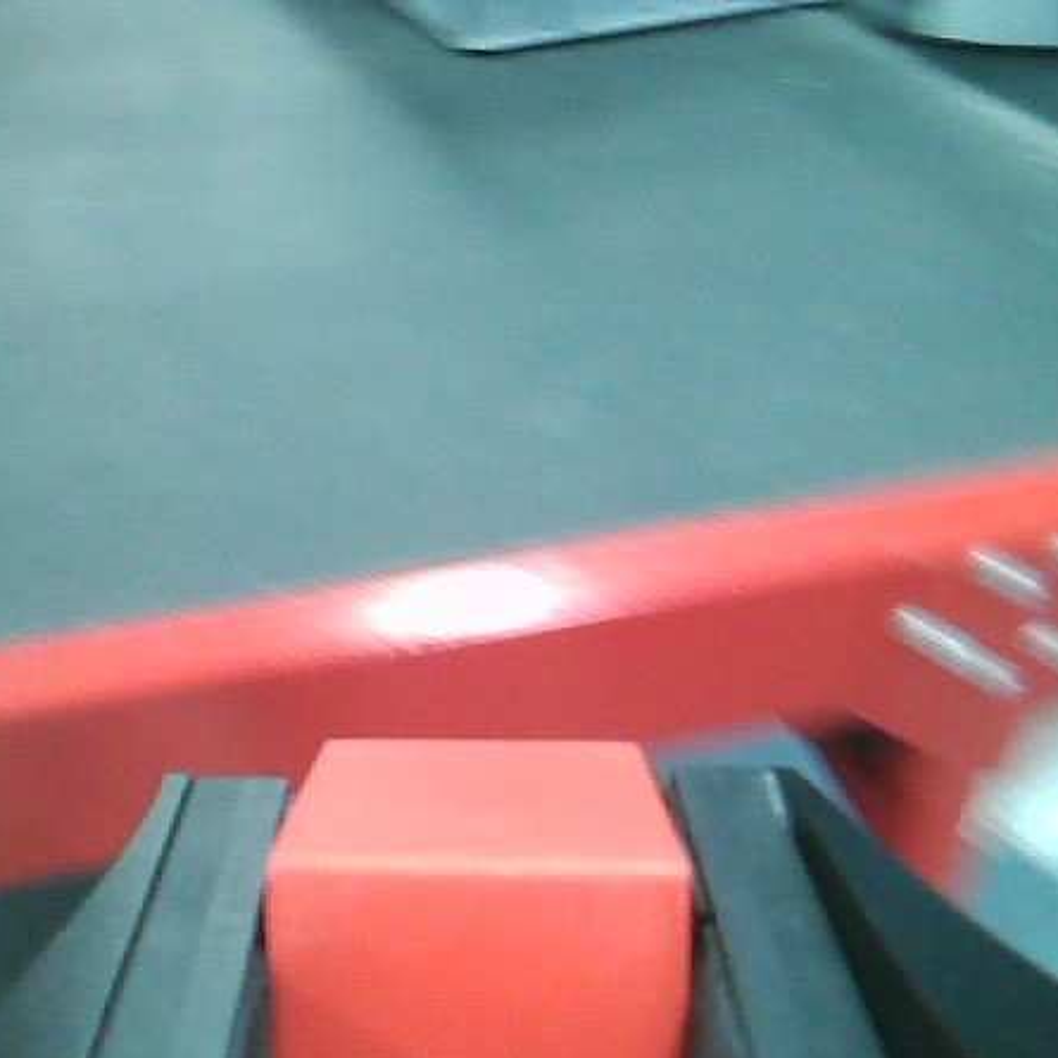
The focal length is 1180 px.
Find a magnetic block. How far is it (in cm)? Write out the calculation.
Location: (479, 909)
Edge pixels: (267, 941), (690, 941)
Size in pixels = 690 - 267 = 423 px
Physical size ~ 3.3 cm
Distance = focal length * physical size / size in pixels = 1180 * 3.3 / 423 = 9.2 cm
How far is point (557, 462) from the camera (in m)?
0.505
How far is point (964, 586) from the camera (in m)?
0.470
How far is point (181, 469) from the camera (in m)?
0.514
